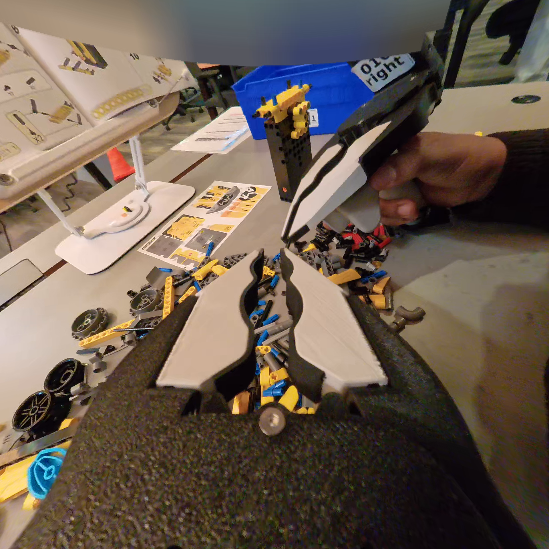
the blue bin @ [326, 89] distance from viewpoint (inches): 15
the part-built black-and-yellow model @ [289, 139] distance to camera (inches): 11
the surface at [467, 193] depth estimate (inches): 8
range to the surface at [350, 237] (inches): 10
